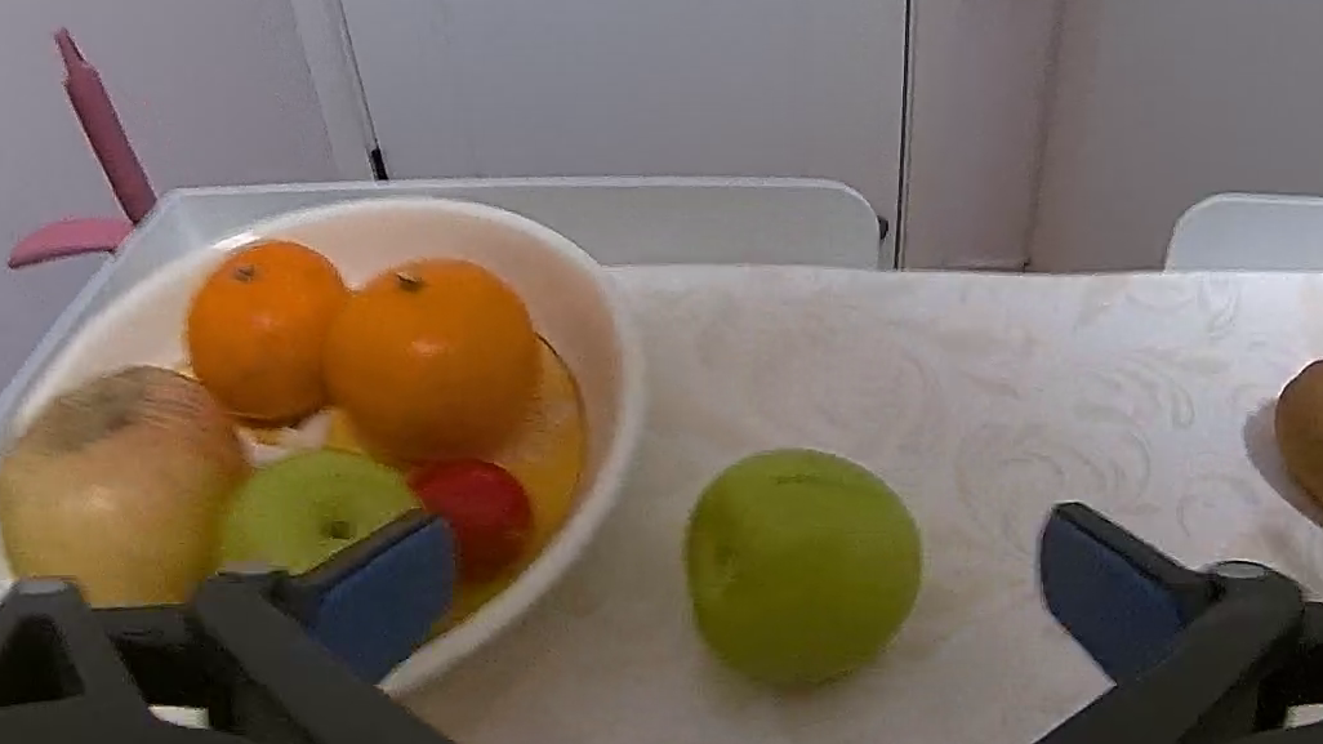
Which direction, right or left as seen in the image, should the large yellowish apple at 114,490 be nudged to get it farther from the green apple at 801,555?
left
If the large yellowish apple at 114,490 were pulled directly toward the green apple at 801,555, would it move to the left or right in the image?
right
